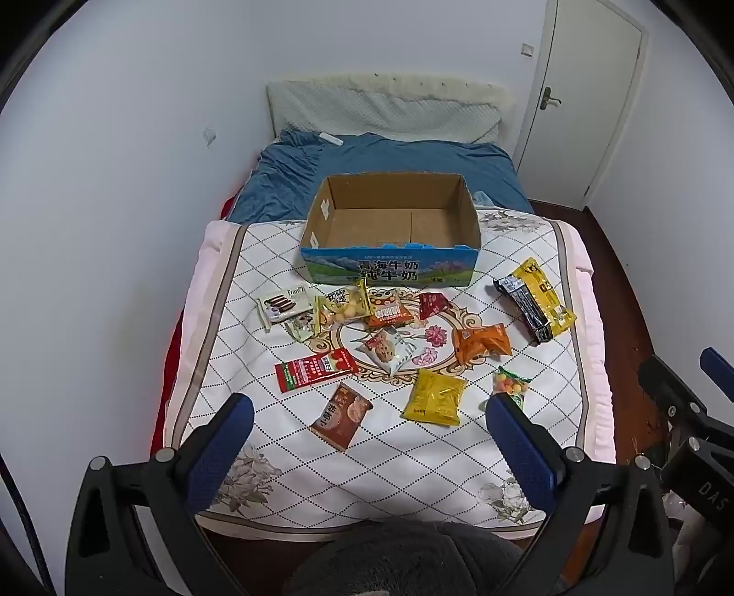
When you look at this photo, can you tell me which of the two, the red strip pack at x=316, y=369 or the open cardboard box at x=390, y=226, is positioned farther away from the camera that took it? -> Probably the open cardboard box.
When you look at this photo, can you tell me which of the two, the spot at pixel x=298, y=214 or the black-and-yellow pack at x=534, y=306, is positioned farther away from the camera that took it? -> Probably the spot at pixel x=298, y=214.
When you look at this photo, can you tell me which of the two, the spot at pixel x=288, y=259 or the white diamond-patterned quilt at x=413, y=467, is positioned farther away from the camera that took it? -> Probably the spot at pixel x=288, y=259.
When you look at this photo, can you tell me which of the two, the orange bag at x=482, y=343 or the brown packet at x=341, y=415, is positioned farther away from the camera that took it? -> Probably the orange bag.
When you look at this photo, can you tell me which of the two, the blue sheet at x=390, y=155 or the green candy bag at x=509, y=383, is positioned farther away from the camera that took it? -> Probably the blue sheet.
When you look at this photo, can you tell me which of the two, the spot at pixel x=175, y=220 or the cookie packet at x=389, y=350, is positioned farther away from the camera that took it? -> Probably the spot at pixel x=175, y=220.
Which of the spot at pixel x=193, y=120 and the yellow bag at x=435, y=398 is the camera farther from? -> The spot at pixel x=193, y=120 is the more distant one.
